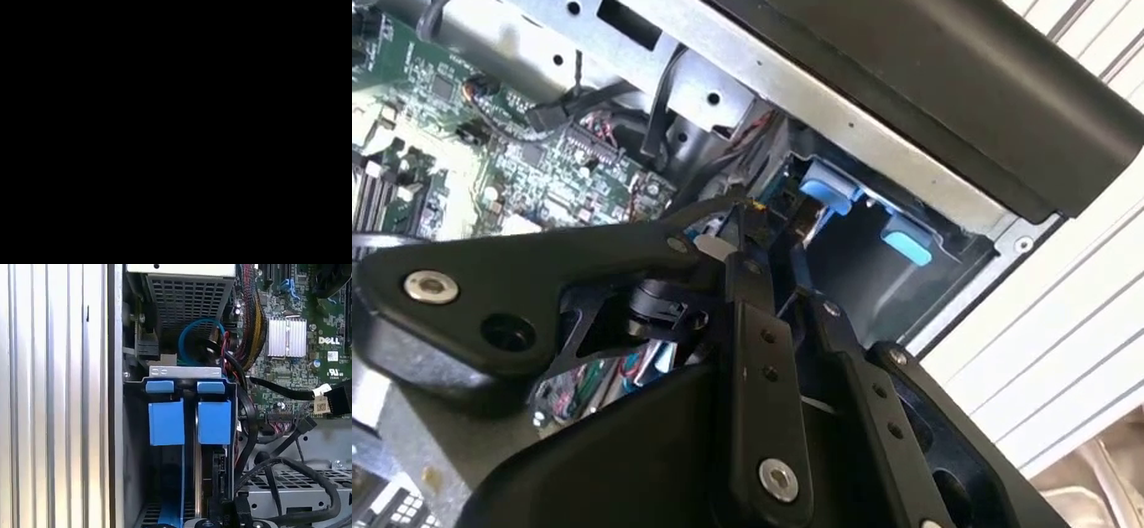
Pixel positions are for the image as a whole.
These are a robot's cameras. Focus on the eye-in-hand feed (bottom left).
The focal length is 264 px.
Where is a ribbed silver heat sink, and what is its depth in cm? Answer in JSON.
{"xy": [287, 337], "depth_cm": 29.5}
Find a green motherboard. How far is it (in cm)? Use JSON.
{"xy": [305, 364], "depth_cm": 30.5}
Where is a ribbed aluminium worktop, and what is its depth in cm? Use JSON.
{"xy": [53, 425], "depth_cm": 30.3}
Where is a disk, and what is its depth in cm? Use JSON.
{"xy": [213, 423], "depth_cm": 16.3}
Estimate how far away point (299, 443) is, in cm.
32.3
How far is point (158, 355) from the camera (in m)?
0.18
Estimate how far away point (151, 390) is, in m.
0.15
